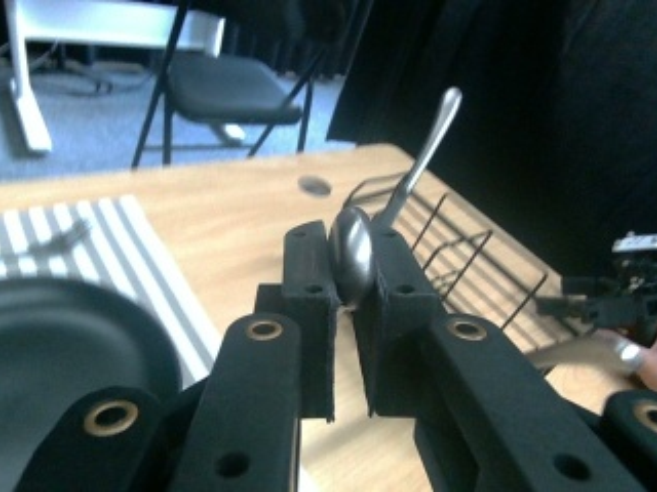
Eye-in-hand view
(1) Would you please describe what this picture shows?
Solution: A black gripper holds a shiny metal utensil above a table with tableware and a wire rack, with furniture and a dark curtain in the background.
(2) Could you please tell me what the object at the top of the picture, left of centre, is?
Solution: A dark folding chair
(3) Tell me: point (325, 72) or the spoon at (352, 255), which is nearer the camera? Reply in plain English.
Solution: Looking at point (325, 72) and the spoon at (352, 255), the camera sits closer to the spoon at (352, 255).
(4) Give me the direct distance from point (267, 179) to the spoon at (352, 255). Reply in plain English.
Solution: Straight-line distance, point (267, 179) to the spoon at (352, 255): 54.2 centimeters.
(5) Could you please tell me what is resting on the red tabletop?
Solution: The tabletop is light wood, not red.
